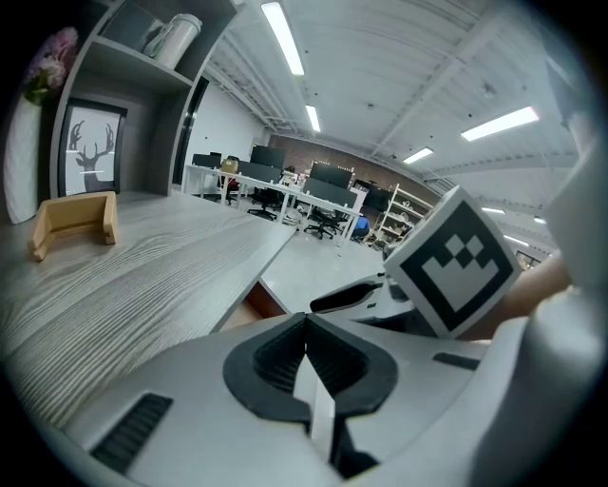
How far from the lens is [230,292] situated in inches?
3.96

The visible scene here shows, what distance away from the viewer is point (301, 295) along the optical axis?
119.2cm

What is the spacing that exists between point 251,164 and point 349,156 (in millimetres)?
3354

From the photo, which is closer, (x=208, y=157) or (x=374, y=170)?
(x=208, y=157)

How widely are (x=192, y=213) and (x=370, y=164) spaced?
507.7 cm

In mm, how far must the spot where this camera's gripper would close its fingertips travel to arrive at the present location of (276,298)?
165

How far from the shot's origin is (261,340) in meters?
0.07

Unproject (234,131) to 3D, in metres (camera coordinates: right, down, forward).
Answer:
(-1.835, -2.992, 3.085)

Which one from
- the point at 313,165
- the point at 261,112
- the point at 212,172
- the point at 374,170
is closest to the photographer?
the point at 313,165

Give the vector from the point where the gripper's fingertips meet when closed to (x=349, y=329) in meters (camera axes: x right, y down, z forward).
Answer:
(0.020, -0.001, -0.034)

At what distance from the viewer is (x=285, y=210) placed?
229.3 cm

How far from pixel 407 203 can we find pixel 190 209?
5056mm

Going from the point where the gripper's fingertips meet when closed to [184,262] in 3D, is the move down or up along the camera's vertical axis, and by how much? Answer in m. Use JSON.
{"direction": "up", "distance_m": 0.035}

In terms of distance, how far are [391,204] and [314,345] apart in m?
4.82

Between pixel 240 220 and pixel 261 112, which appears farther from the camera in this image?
pixel 261 112

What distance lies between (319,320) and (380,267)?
8.997ft

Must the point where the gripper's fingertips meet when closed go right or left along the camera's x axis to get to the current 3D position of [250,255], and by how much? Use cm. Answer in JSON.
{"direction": "left", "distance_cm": 6.8}

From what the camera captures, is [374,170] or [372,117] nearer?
[372,117]

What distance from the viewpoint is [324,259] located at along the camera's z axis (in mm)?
2039

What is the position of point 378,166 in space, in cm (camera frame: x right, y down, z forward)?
(242.7, -242.0, 395.8)

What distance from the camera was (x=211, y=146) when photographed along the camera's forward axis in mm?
2729

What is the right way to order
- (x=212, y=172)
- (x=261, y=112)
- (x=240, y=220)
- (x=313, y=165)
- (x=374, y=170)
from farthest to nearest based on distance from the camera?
1. (x=374, y=170)
2. (x=261, y=112)
3. (x=212, y=172)
4. (x=313, y=165)
5. (x=240, y=220)

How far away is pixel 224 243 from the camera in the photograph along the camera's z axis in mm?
163

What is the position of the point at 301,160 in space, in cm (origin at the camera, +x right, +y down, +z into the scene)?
(-2.6, -270.7, 433.1)

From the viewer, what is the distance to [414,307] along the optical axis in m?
0.06

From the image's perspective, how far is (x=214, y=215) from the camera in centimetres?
24.0

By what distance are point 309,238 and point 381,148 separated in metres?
3.50
